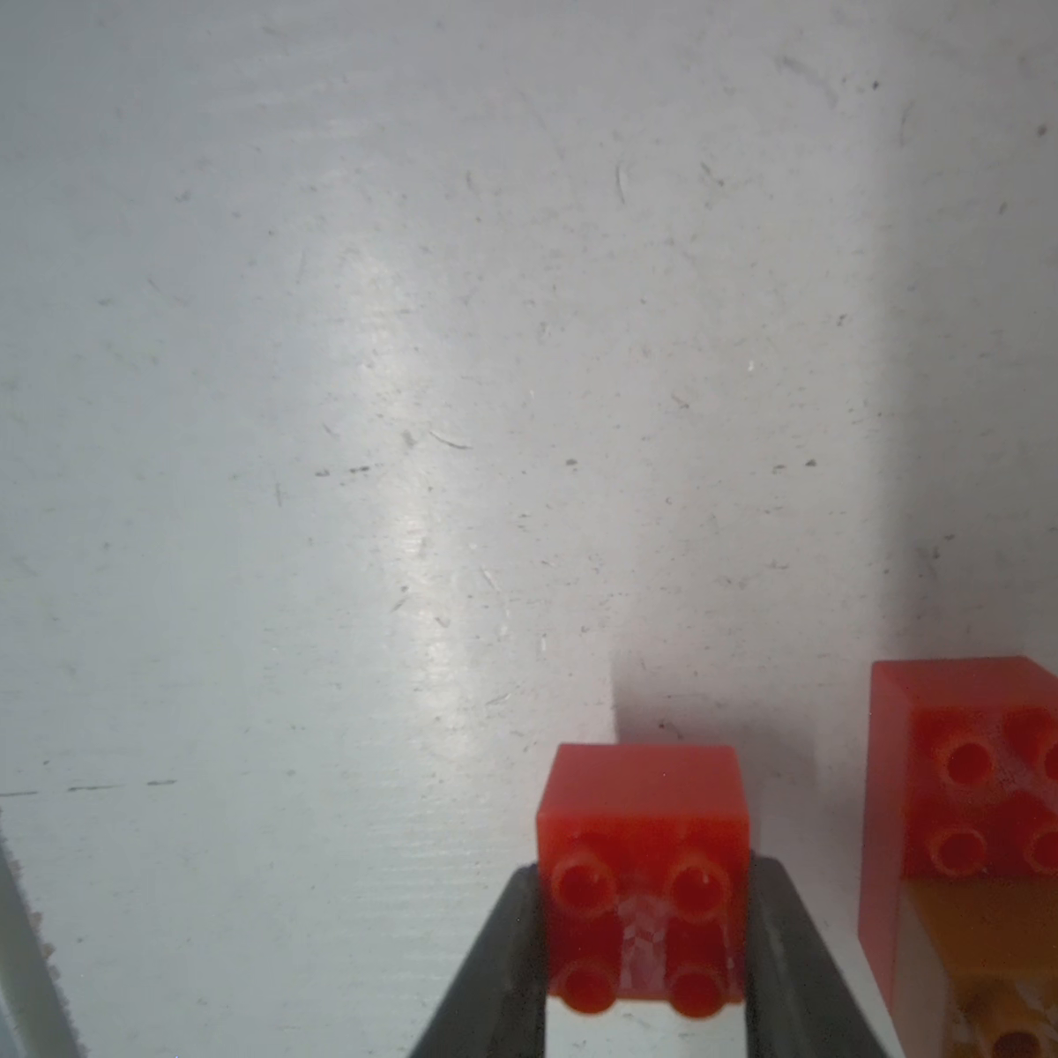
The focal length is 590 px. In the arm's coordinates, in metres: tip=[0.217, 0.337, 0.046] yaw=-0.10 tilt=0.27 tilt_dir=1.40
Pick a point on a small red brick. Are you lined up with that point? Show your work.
Small red brick: pixel (643, 826)
Spot straight below the gripper: (623, 889)
Gap right in the image ≈ 0.001 m
Gap up in the image ≈ 0.016 m
Image right, in the arm's axes = (cos(yaw), sin(yaw)) = (cos(-0.10), sin(-0.10)) = (0.995, -0.100)
Image up, in the arm's axes = (-sin(yaw), cos(yaw)) = (0.100, 0.995)
Move = gap right × image right + gap up × image up = 0.001 × (0.995, -0.100) + 0.016 × (0.100, 0.995) = (0.003, 0.016) m
Goal = tip + move = (0.217, 0.337) + (0.003, 0.016) = (0.220, 0.353) m
Distance to move = √(0.003² + 0.016²) = 0.016 m
Lined up (within 0.02 m)? 0.016 < 0.02, so yes
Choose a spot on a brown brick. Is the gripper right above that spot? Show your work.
Brown brick: pixel (1030, 951)
Spot straight below the gripper: (623, 889)
Gap right in the image ≈ 0.062 m
Gap up in the image ≈ -0.005 m
Image right, in the arm's axes = (cos(yaw), sin(yaw)) = (cos(-0.10), sin(-0.10)) = (0.995, -0.100)
Image up, in the arm's axes = (-sin(yaw), cos(yaw)) = (0.100, 0.995)
Move = gap right × image right + gap up × image up = 0.062 × (0.995, -0.100) + (-0.005) × (0.100, 0.995) = (0.061, -0.011) m
Goal = tip + move = (0.217, 0.337) + (0.061, -0.011) = (0.278, 0.326) m
Distance to move = √(0.061² + (-0.011)²) = 0.062 m
Lined up (within 0.02 m)? 0.062 ≥ 0.02, so no
